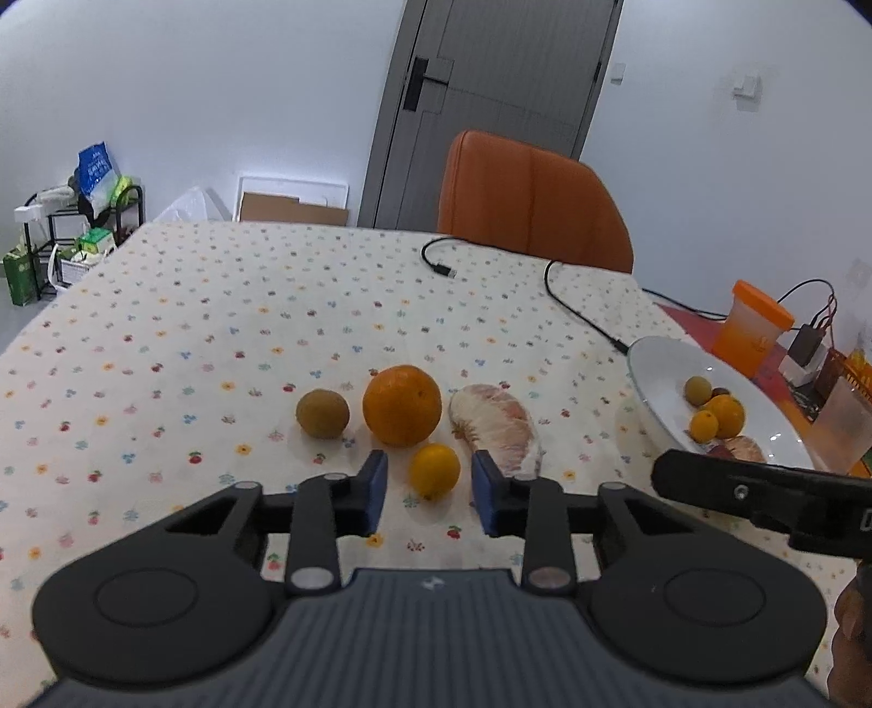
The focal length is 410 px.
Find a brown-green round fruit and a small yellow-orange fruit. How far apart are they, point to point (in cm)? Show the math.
Brown-green round fruit: pixel (323, 414), depth ≈ 19.6 cm
Small yellow-orange fruit: pixel (435, 471), depth ≈ 18.2 cm
Offset in the image plane ≈ 6.1 cm
Depth offset = 19.6 - 18.2 = 1.4 cm
Straight-line distance = √(offset in the image plane² + depth offset²) = √(6.1² + 1.4²) = 6.3 cm
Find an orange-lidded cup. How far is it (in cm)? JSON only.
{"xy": [752, 327], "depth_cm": 39.8}
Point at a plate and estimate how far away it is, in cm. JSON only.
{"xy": [654, 376], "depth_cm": 30.6}
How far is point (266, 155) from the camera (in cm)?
138.4
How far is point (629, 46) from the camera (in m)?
1.142
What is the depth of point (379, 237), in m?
0.467
